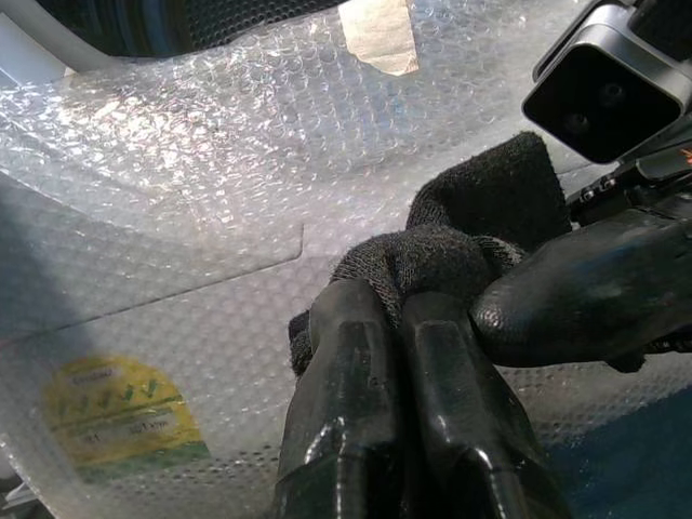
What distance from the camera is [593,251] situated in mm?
96

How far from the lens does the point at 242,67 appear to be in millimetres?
217

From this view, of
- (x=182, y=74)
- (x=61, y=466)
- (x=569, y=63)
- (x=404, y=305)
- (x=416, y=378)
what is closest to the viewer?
(x=416, y=378)

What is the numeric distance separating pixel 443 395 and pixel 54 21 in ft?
0.847

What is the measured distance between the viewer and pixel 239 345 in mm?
235

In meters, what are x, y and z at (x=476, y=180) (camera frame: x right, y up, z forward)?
(0.041, 0.025, 0.141)

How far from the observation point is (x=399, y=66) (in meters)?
0.215

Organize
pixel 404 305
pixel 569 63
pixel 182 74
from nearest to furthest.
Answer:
pixel 404 305, pixel 569 63, pixel 182 74

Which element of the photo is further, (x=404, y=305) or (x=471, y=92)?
(x=471, y=92)

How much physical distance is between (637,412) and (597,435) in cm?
3.1

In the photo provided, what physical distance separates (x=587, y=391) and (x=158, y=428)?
254mm

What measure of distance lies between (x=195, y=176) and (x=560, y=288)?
0.180 meters

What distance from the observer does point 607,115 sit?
0.137m

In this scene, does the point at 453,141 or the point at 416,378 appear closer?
the point at 416,378

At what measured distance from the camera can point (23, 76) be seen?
20.7 cm

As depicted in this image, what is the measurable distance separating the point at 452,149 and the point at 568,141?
0.080 m

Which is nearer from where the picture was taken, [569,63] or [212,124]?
[569,63]

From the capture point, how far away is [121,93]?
213mm

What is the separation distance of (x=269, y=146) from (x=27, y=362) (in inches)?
6.81

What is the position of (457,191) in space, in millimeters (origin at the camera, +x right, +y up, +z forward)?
(34, 21, 139)

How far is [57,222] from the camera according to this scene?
215 millimetres

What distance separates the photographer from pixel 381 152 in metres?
0.220

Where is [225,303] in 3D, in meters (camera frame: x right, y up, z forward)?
(-0.064, -0.023, 0.229)
